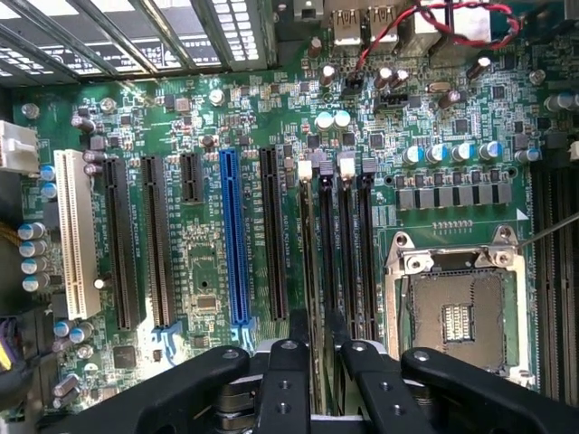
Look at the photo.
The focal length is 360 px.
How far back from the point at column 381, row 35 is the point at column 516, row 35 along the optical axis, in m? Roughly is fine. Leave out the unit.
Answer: 0.03
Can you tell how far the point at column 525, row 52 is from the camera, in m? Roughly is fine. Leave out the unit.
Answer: 0.19
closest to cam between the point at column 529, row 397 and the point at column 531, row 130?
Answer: point at column 529, row 397
